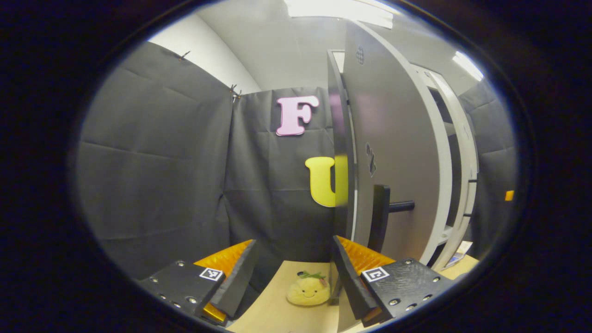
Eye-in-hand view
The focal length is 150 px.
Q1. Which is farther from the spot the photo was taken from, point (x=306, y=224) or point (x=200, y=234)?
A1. point (x=306, y=224)

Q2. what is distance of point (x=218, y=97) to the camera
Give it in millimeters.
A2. 809

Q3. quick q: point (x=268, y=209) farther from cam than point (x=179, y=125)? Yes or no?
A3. yes

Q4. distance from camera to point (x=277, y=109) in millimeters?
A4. 987

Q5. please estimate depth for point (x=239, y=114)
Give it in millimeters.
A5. 969

